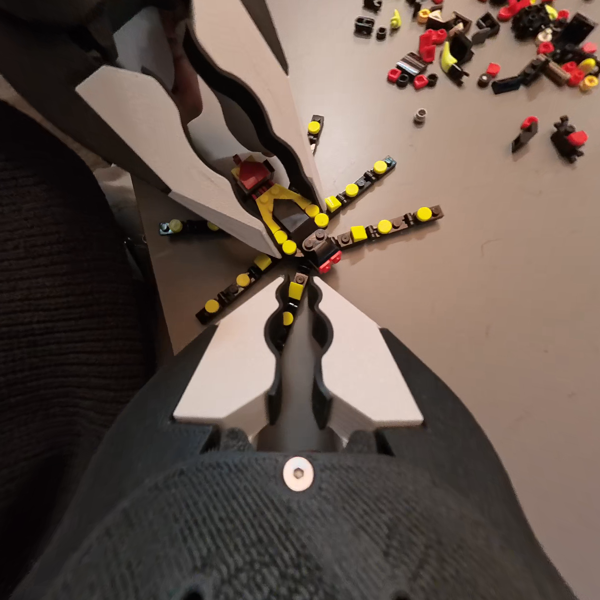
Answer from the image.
1. How far does the camera sit from point x=76, y=27?
8.6 centimeters
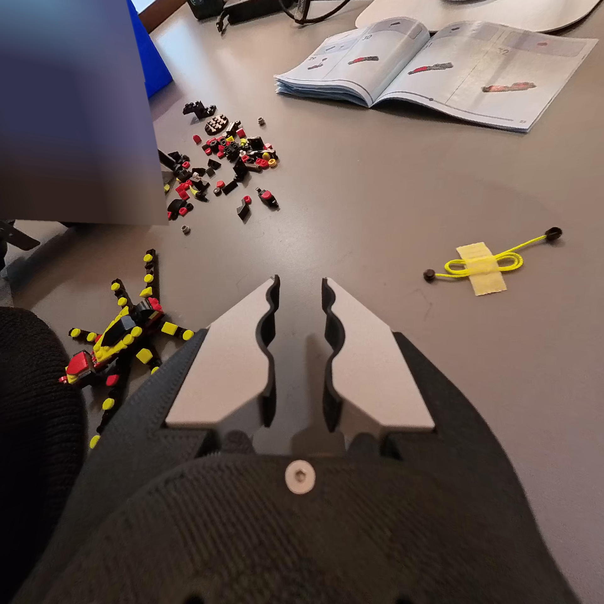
2. How far does the camera sit from point x=240, y=366?
7.9 centimeters
